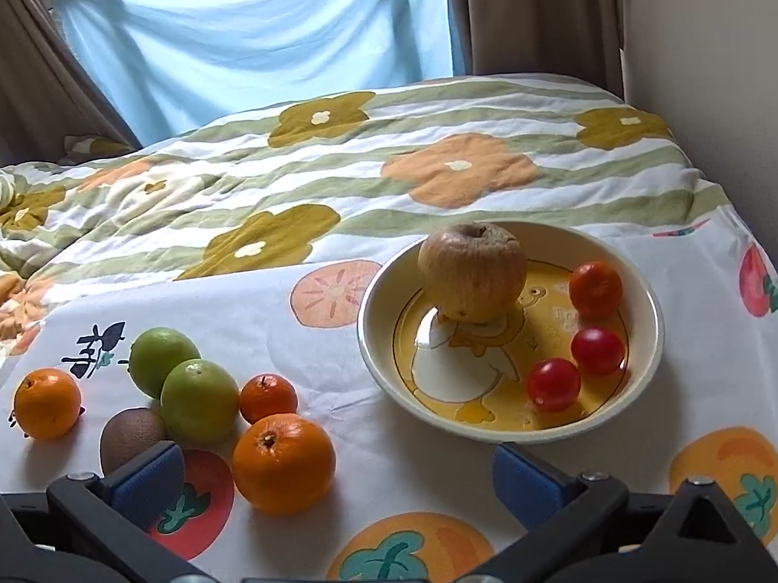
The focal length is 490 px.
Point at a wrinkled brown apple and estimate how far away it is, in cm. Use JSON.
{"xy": [471, 266], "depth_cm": 28.5}
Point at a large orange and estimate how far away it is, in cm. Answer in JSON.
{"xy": [285, 455], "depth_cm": 24.8}
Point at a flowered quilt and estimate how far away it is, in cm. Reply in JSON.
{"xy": [321, 178], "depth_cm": 91.1}
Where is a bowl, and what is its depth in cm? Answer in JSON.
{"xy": [456, 375], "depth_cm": 30.2}
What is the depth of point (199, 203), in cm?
101.9
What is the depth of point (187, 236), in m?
0.93
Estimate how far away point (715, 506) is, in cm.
6.6
